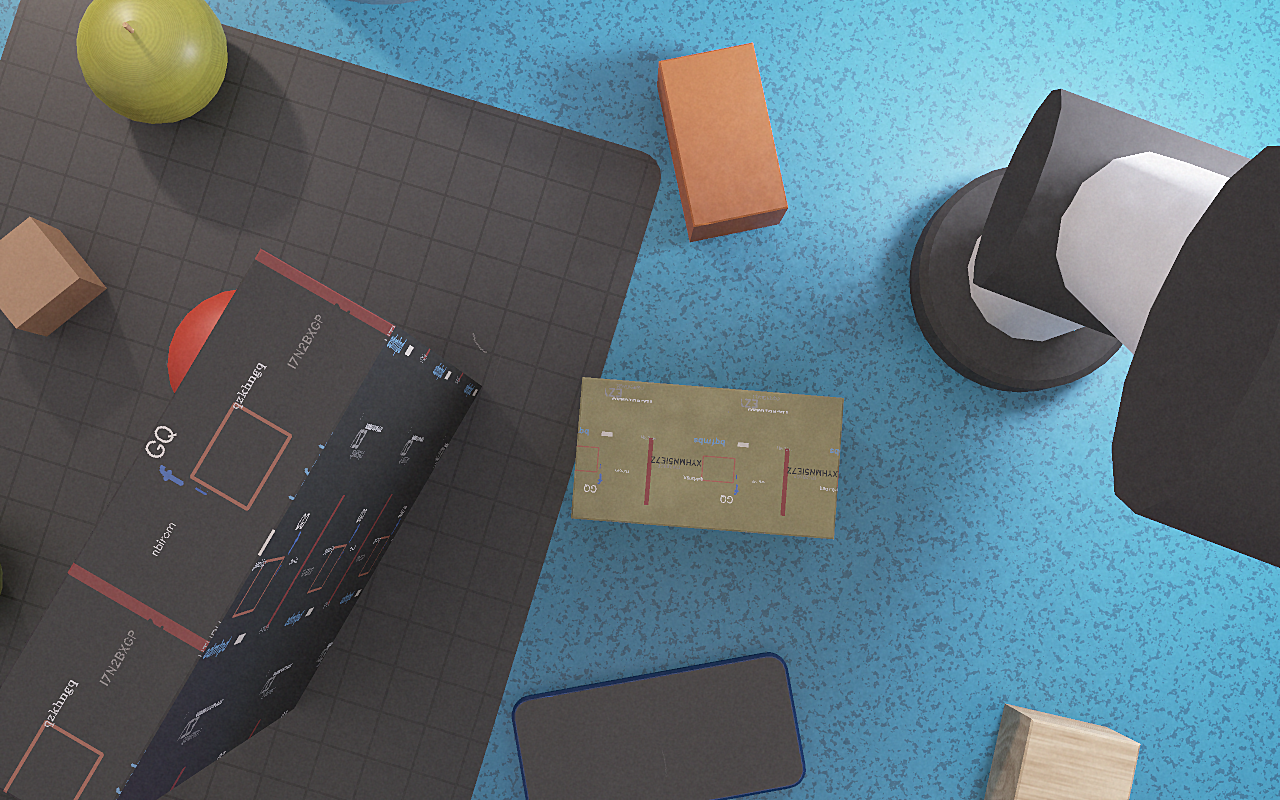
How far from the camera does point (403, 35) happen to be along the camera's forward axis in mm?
814

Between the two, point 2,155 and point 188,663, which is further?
point 2,155

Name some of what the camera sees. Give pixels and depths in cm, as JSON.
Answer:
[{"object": "box", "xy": [707, 458], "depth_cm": 72.0}]

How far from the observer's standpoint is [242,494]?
1.634ft

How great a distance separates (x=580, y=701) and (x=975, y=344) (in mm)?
274

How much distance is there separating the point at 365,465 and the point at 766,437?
211 mm

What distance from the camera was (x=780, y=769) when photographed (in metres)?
0.785

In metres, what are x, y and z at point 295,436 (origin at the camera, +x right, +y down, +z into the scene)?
(-0.114, 0.012, 0.499)

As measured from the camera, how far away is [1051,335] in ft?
2.447

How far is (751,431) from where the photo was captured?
72.1 cm

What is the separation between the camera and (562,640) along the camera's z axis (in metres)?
0.796

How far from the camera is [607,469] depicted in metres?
0.720

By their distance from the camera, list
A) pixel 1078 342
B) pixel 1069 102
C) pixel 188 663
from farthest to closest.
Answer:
pixel 1078 342
pixel 1069 102
pixel 188 663

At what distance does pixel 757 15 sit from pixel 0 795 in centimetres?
57.3

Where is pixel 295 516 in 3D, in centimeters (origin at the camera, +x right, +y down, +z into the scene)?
(-11.8, 4.0, 51.7)

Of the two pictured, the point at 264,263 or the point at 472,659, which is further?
the point at 472,659

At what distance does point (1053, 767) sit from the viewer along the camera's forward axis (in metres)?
0.740

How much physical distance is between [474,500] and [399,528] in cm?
4.2
